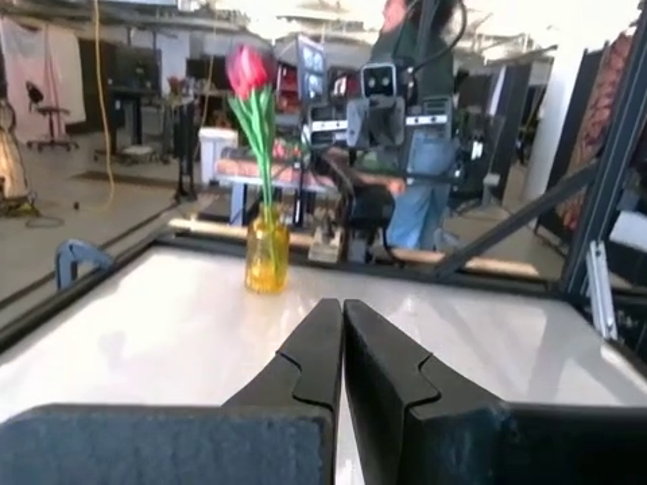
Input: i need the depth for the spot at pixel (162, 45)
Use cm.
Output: approx. 518.1 centimeters
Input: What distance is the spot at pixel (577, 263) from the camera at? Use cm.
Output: approx. 71.6 centimeters
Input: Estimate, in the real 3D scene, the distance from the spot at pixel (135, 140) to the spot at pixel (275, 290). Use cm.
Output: approx. 543.7 centimeters
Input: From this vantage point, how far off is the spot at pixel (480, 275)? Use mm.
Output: approx. 784 millimeters
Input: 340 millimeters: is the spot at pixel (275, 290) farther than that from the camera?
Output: yes
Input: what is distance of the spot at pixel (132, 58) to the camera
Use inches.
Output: approx. 199.1 inches
